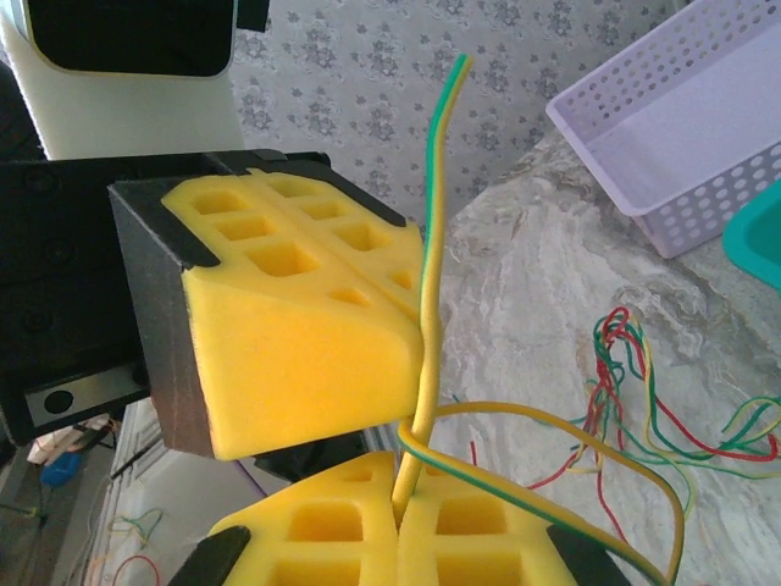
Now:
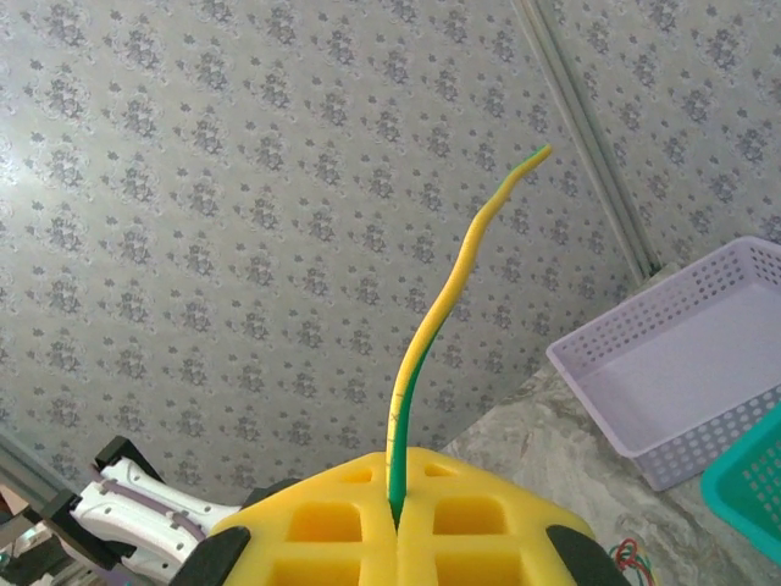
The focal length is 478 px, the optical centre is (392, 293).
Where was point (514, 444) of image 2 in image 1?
[505, 226]
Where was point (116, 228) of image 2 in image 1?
out of view
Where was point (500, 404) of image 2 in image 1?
[493, 184]
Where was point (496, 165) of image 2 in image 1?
out of view
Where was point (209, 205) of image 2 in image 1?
out of view
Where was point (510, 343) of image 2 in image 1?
[507, 111]
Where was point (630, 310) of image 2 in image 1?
[661, 40]
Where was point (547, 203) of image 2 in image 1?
out of view
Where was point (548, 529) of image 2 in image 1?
on the gripper
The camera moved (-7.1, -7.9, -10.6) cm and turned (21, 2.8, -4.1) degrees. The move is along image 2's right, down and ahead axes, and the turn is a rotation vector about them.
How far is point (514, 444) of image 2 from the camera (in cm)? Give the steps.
In image 1: (505, 226)
Lens distortion: small
Corrected for the turn = (505, 226) rotated by (-21, -2.8, 4.1) degrees = (480, 411)
Disparity in x = 480 - 514 = -34 px
Pixels from centre = 480 - 392 = 88 px
Depth = (focal length * move right - pixels from centre * move ahead) / disparity = (478 * (-7.1) - 88 * (-10.6)) / (-34) = (-3393.8 - (-932.8)) / (-34) = -2461 / (-34) = 72.4 cm
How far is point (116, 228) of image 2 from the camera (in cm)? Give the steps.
In image 1: out of view, so can't triangulate
Depth ≈ 65.5 cm
